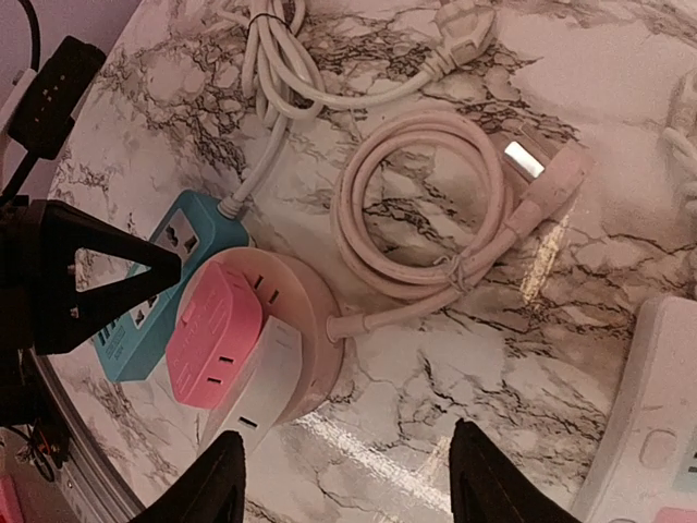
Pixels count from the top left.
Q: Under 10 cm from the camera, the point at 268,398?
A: no
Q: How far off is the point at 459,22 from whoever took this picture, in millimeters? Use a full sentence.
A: The distance between the lens and the point at 459,22 is 167 mm.
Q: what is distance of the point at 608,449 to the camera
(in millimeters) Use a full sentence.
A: The z-distance from the camera to the point at 608,449 is 118 mm.
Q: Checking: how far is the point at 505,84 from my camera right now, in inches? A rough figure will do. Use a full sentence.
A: From the viewpoint of this photo, the point at 505,84 is 7 in away.
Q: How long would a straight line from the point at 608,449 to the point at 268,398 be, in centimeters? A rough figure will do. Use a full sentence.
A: The estimated distance from the point at 268,398 to the point at 608,449 is 15 cm.
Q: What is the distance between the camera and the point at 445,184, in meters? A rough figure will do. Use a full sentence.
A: The distance between the lens and the point at 445,184 is 0.18 m.
